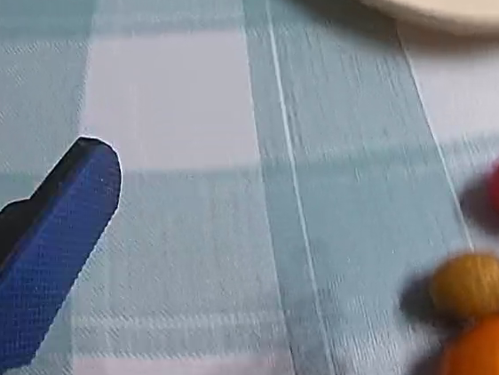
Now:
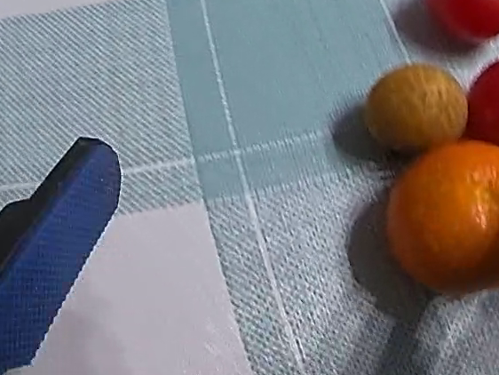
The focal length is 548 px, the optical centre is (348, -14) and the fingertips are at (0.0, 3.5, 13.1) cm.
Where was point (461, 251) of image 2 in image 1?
out of view
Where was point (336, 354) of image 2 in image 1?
out of view
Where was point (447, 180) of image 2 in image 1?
[491, 348]
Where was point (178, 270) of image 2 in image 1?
out of view
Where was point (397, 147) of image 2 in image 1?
[454, 317]
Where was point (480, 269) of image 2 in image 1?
out of view
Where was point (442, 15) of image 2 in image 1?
out of view
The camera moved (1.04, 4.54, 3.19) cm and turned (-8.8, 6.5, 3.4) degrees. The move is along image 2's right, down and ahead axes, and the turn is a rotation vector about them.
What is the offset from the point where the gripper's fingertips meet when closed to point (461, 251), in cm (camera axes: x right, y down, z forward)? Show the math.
Same point in image 1: out of view, so can't triangulate
Depth ≈ 13.4 cm
Right of the camera ≈ 3.1 cm
Down from the camera ≈ 7.2 cm
From the fingertips = (right, down, depth) − fingertips = (3.1, 7.2, 13.4) − (0.0, 3.5, 13.1) = (3.1, 3.7, 0.3) cm
Between the fingers? no
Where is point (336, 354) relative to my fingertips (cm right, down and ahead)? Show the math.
Same point in image 1: out of view, so can't triangulate
Depth ≈ 13.7 cm
Right of the camera ≈ -0.4 cm
Down from the camera ≈ 11.0 cm
From the fingertips = (right, down, depth) − fingertips = (-0.4, 11.0, 13.7) − (0.0, 3.5, 13.1) = (-0.4, 7.5, 0.6) cm
Between the fingers? no
